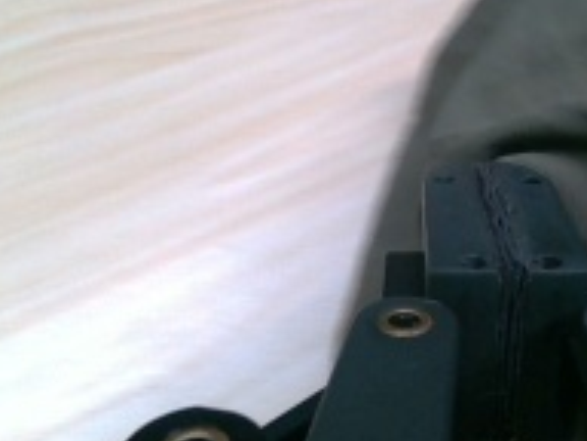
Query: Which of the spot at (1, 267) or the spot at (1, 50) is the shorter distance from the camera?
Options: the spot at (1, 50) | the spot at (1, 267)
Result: the spot at (1, 267)
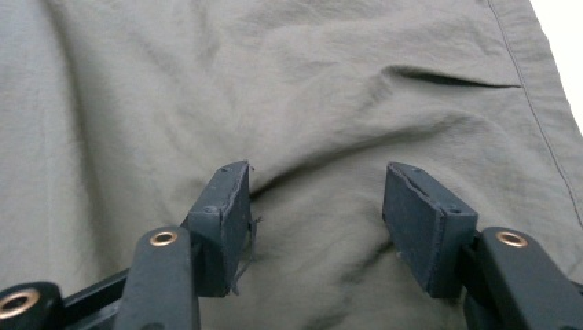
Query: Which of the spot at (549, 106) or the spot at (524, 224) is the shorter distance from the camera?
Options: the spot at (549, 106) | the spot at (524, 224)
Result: the spot at (524, 224)
